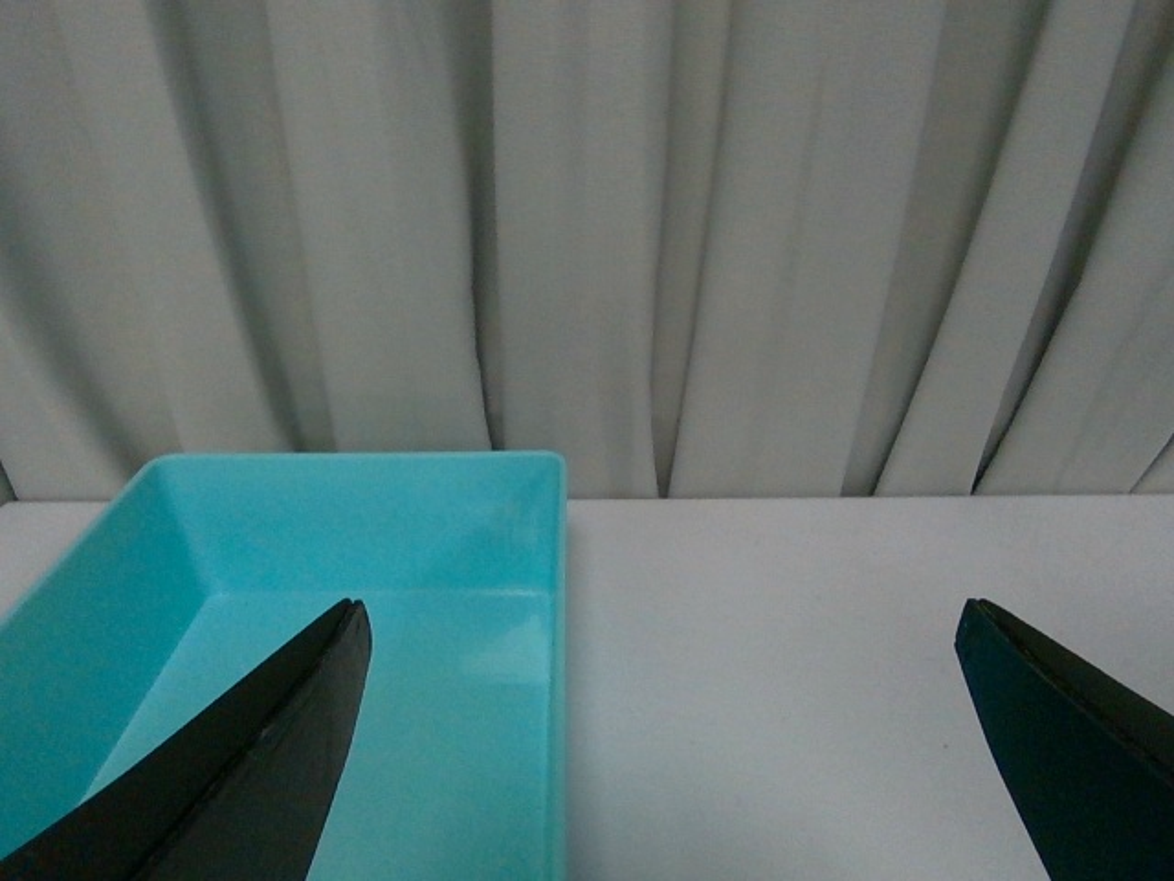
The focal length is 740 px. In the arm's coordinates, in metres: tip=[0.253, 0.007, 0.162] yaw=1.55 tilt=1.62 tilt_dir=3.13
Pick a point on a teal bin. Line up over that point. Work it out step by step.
Teal bin: at (217, 555)
Where the gripper would land: below the image
Offset right in the image ≈ -0.234 m
Offset up in the image ≈ 0.292 m
Image right, in the arm's axes = (cos(yaw), sin(yaw)) = (cos(1.55), sin(1.55)) = (0.021, 1.000)
Image up, in the arm's axes = (-sin(yaw), cos(yaw)) = (-1.000, 0.021)
Move = offset right × image right + offset up × image up = -0.234 × (0.021, 1.000) + 0.292 × (-1.000, 0.021) = (-0.297, -0.228) m
Target = tip + move = (0.253, 0.007) + (-0.297, -0.228) = (-0.044, -0.221) m
Distance to move = √((-0.297)² + (-0.228)²) = 0.374 m
Lined up already (within 0.02 m)? 0.374 ≥ 0.02, so no
